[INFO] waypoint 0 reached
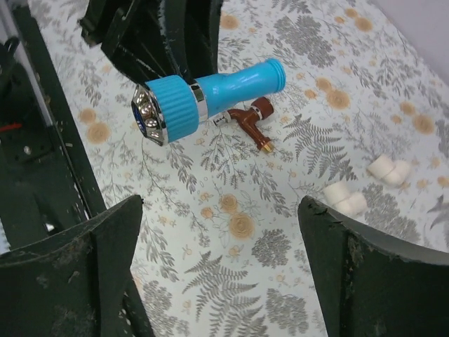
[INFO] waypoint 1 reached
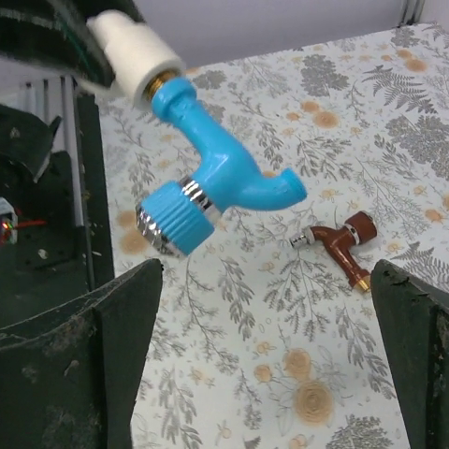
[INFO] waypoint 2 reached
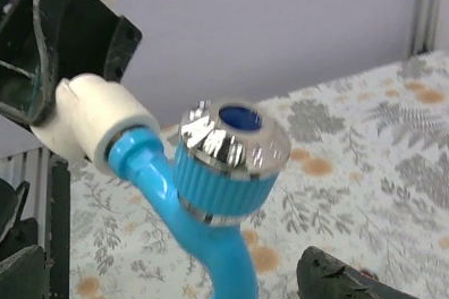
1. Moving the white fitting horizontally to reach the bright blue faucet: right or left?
right
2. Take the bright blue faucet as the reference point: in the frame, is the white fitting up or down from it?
up
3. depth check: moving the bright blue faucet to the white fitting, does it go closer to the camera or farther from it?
farther
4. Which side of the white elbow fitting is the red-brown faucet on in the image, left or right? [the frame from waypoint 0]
left
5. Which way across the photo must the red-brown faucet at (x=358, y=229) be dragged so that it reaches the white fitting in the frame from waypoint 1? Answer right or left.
left
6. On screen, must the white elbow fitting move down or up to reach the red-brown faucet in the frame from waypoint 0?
up
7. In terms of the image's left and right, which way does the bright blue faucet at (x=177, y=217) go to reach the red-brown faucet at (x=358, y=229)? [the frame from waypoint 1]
right
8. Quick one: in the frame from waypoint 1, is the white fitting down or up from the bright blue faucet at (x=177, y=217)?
up
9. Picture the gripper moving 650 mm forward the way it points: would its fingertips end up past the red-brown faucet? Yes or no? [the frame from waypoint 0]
Yes
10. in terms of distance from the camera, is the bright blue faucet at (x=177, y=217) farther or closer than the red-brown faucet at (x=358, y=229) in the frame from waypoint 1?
closer
